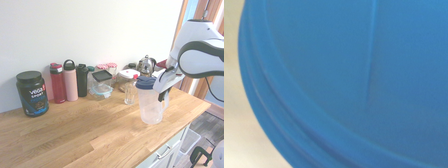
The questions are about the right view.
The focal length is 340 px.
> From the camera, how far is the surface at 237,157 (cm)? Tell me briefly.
The z-distance from the camera to the surface at 237,157 is 33.8 cm.
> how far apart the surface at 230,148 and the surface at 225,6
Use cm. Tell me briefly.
The Euclidean distance from the surface at 230,148 to the surface at 225,6 measures 15.7 cm.
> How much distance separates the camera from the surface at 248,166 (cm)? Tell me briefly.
From the lens, the surface at 248,166 is about 33.7 cm away.
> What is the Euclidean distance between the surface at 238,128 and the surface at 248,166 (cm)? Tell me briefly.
The distance of the surface at 238,128 from the surface at 248,166 is about 3.9 cm.
